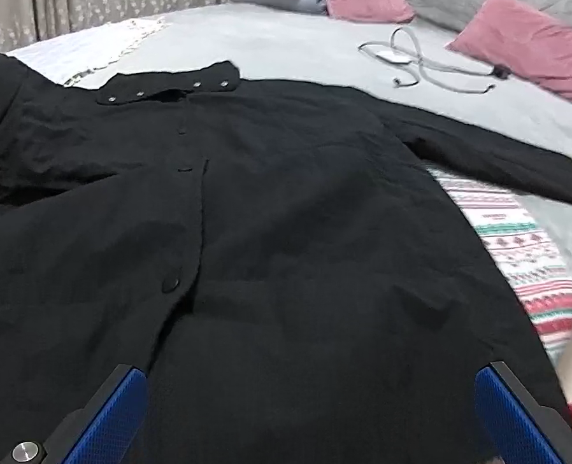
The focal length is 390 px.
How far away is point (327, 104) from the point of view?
1.782 feet

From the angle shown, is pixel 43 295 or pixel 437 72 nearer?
pixel 43 295

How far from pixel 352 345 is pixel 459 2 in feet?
5.62

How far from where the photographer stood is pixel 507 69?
106.0 centimetres

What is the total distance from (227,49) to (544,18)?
1.16 metres

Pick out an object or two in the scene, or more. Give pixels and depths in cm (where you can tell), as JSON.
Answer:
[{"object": "large black buttoned coat", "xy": [248, 265], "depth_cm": 30.0}, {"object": "grey sheet", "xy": [311, 55], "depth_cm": 91.1}, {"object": "white cable", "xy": [413, 62]}]

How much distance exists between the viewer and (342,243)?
0.33 metres

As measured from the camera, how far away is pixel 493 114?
731 mm

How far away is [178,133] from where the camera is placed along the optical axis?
0.45 meters

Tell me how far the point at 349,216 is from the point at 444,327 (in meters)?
0.14

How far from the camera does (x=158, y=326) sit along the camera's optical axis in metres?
0.24

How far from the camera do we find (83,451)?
6.8cm

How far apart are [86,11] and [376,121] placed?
2214 millimetres

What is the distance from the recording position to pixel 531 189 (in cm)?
47.8

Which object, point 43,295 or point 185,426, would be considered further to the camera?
point 43,295

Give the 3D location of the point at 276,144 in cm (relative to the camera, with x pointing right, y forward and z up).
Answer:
(-1.2, 43.8, 9.8)

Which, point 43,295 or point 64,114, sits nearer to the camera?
point 43,295

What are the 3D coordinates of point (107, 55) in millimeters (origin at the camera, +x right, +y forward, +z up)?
(-462, 868, 455)
